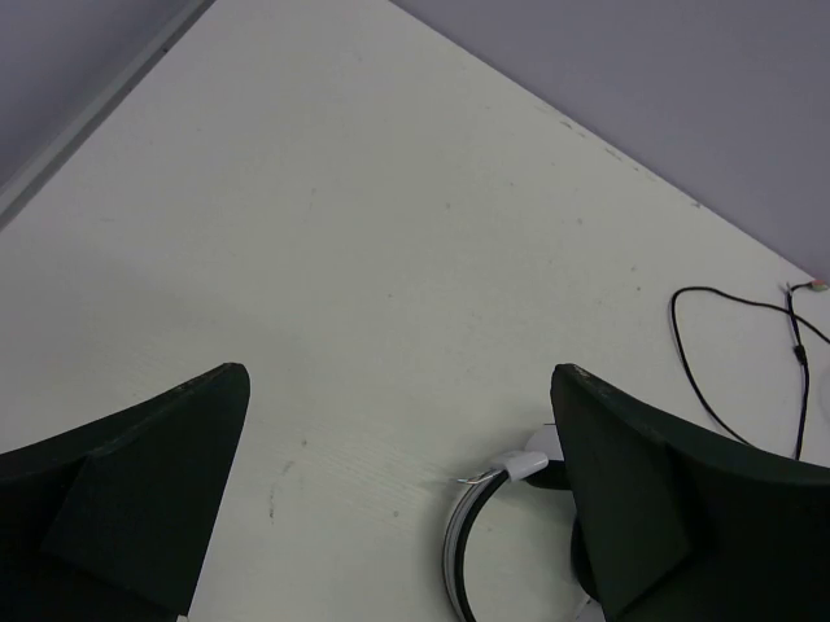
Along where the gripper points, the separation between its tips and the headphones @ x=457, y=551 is 0.025 m.
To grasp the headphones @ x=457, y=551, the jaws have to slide right.
